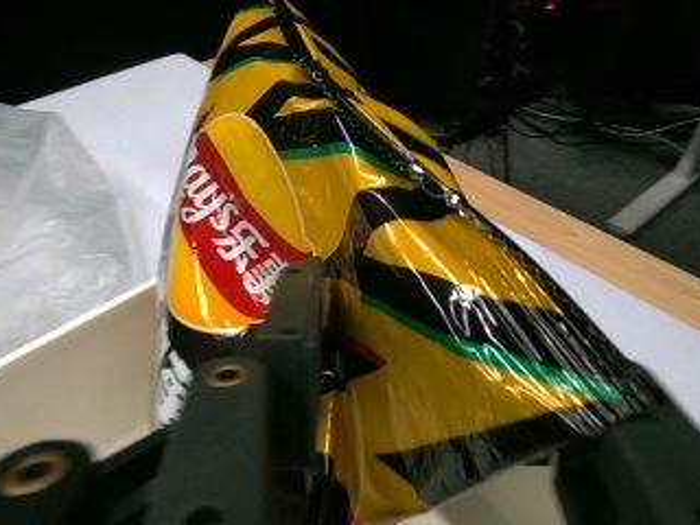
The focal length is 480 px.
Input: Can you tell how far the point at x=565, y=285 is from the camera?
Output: 0.315m.
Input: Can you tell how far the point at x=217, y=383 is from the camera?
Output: 0.064m.
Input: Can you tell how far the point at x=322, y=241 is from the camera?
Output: 0.100m.
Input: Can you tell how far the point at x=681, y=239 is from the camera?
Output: 1.323m.
